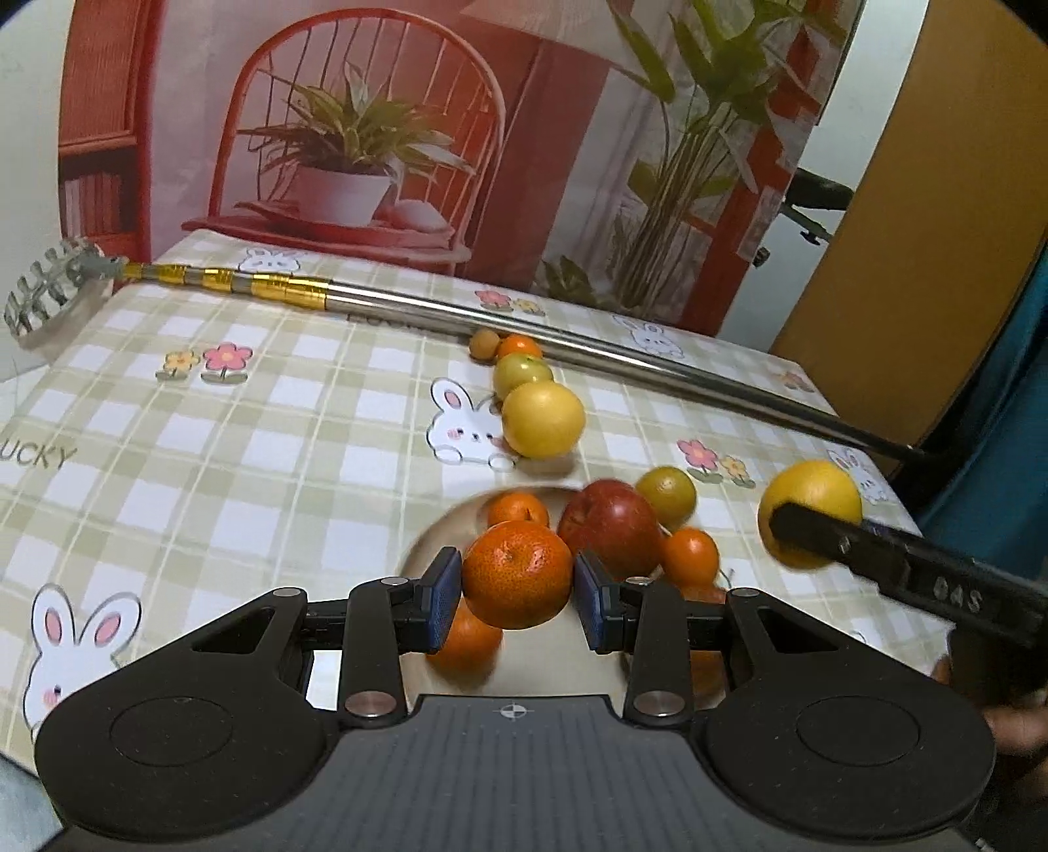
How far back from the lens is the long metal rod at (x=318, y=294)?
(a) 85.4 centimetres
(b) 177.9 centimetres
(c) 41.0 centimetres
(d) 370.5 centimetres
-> c
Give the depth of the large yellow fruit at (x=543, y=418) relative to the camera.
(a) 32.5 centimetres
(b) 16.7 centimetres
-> a
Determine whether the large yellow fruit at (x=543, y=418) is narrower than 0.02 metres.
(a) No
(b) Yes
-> a
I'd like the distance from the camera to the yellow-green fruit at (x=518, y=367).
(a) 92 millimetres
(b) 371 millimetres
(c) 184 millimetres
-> b
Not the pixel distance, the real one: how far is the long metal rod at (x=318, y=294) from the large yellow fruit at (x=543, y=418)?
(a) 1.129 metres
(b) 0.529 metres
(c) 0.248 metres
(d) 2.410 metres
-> c
